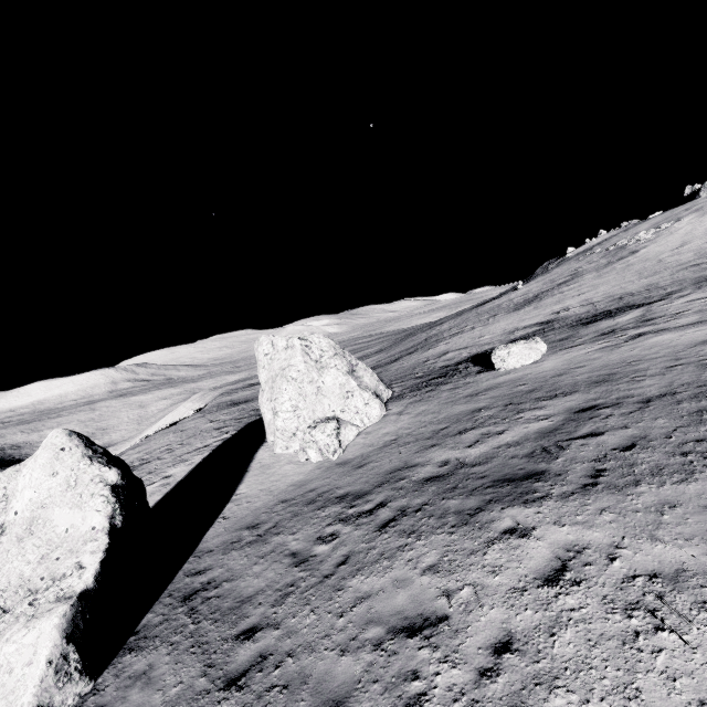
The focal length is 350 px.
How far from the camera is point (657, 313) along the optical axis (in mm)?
18891

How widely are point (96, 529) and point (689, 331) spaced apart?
22124 mm

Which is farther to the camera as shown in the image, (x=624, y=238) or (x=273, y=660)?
(x=624, y=238)

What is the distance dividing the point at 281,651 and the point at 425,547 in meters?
3.34

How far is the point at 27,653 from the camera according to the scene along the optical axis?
7250 mm

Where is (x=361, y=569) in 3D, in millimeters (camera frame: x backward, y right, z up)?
(-7695, 180, -4701)

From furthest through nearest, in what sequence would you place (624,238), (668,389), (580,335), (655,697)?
(624,238) > (580,335) > (668,389) > (655,697)

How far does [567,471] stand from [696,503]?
220cm

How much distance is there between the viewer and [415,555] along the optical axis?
730 cm

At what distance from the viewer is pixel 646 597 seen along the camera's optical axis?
4773 millimetres

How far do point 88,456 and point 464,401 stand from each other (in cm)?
1389

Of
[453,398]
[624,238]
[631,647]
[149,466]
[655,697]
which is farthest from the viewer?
[624,238]

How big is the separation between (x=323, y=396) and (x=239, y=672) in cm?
1076

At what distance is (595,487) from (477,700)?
446 cm

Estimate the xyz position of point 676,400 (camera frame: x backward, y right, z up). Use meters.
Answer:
(-9.41, 8.60, -1.25)

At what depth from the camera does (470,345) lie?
29000mm

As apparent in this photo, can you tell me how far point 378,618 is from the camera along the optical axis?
6.30 metres

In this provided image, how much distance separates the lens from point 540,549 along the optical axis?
239 inches

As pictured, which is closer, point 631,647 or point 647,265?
point 631,647

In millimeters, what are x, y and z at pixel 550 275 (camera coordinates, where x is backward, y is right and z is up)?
(-53094, 29616, 11697)

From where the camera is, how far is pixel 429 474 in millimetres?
10492

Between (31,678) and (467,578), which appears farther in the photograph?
(31,678)

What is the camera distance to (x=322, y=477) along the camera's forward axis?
14102 millimetres
